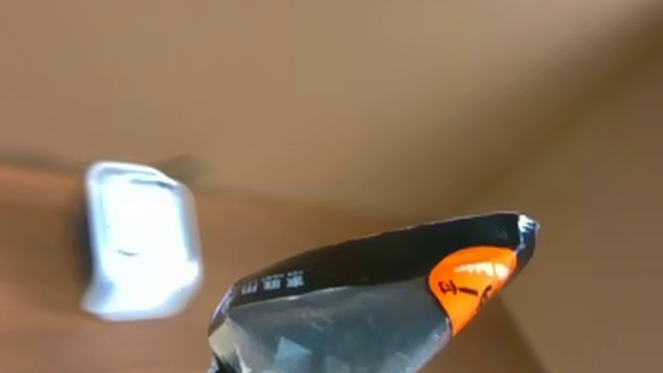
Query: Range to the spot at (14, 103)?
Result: From the viewpoint of this photo, the spot at (14, 103) is 57.2 centimeters away.
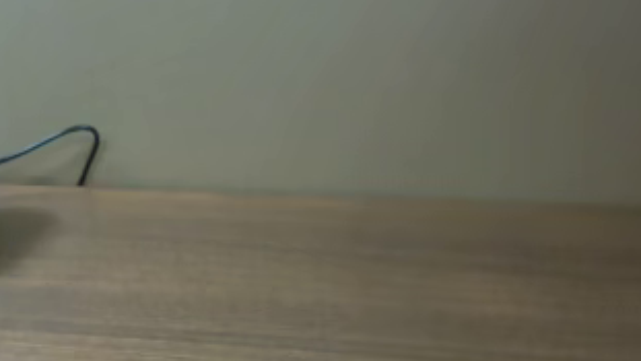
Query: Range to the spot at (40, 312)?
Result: From the viewpoint of this photo, the spot at (40, 312) is 41.9 centimeters away.
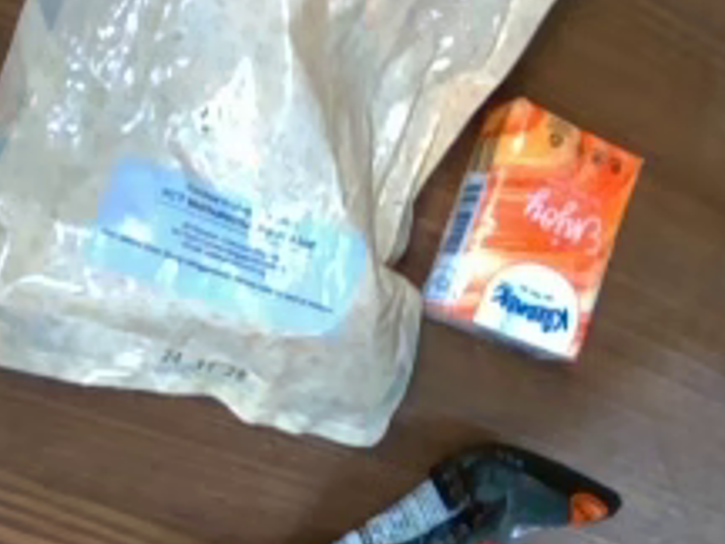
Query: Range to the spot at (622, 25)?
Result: From the viewpoint of this photo, the spot at (622, 25) is 39.9 centimeters away.
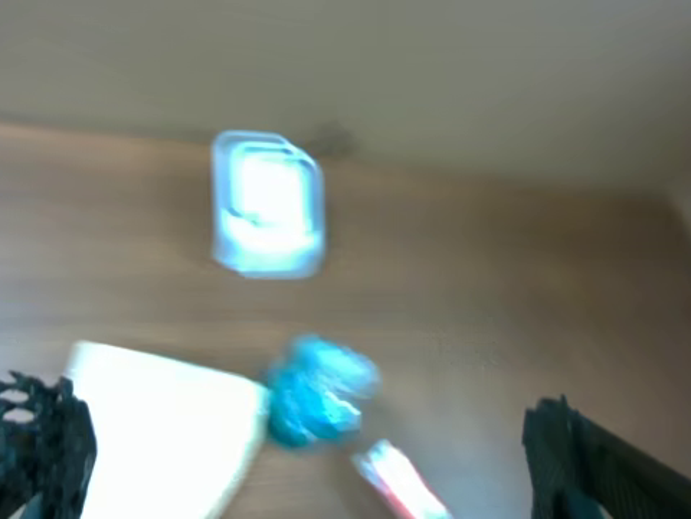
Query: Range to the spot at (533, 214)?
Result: From the viewpoint of this photo, the spot at (533, 214) is 73.4 centimeters away.
